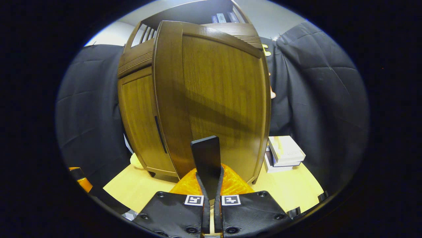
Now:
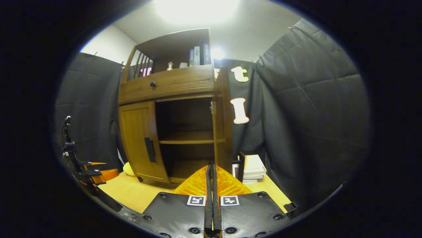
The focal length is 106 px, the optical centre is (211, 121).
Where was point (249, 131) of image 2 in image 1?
[275, 108]
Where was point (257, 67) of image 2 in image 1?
[279, 44]
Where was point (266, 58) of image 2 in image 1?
[288, 36]
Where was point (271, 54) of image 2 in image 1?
[294, 34]
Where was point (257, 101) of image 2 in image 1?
[282, 77]
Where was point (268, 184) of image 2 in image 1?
[304, 171]
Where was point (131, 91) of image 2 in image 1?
[135, 55]
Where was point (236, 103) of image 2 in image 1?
hidden
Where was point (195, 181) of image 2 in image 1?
on the gripper
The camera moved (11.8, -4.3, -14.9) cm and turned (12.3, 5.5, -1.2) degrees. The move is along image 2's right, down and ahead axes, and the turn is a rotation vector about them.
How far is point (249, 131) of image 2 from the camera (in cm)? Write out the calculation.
In image 1: (275, 108)
Lens distortion: too large to triangulate
Depth ≈ 112.4 cm
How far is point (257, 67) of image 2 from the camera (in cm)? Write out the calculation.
In image 1: (279, 44)
Lens distortion: too large to triangulate
Depth ≈ 107.7 cm
